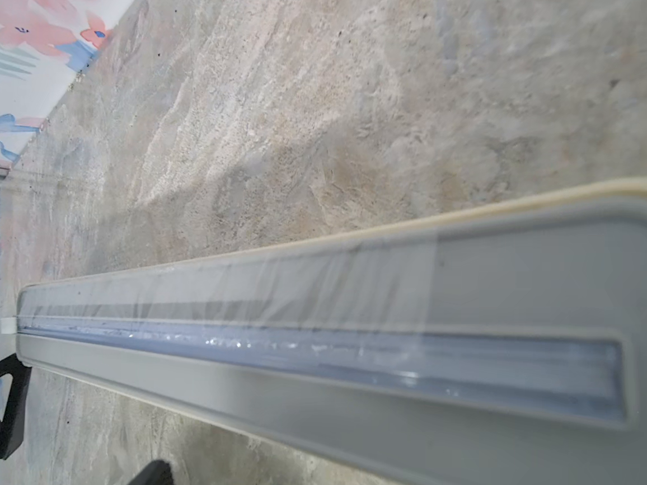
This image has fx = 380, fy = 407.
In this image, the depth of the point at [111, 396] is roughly 302 mm.
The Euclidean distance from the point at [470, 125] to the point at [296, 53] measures 98 mm.
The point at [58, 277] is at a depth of 402 mm.
